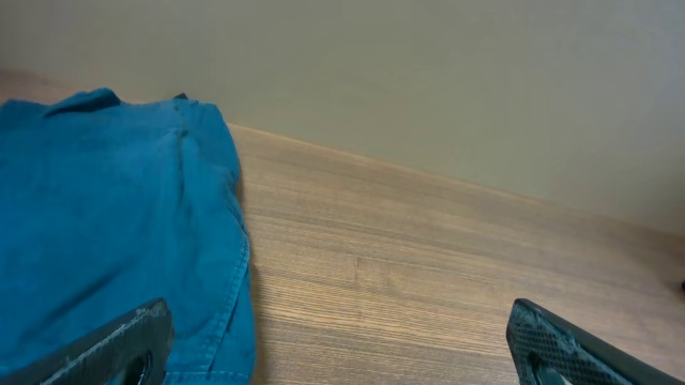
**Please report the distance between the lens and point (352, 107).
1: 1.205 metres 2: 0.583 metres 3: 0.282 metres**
2

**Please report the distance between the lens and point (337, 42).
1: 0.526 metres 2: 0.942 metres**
1

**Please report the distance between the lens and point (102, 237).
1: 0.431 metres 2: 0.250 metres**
2

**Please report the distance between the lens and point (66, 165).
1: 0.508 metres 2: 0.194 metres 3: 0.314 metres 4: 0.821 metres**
3

